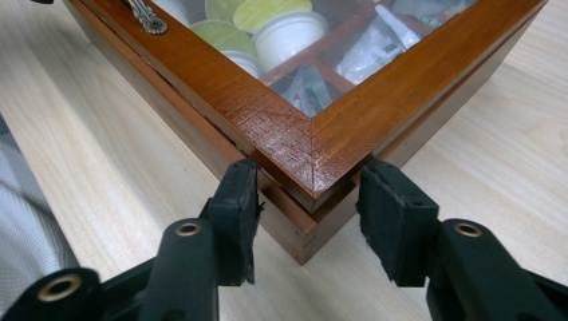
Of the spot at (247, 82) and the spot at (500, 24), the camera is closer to the spot at (247, 82).
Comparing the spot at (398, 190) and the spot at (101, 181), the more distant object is the spot at (101, 181).
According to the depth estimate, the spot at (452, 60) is 113 mm from the camera.
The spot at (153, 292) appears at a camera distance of 49 mm.
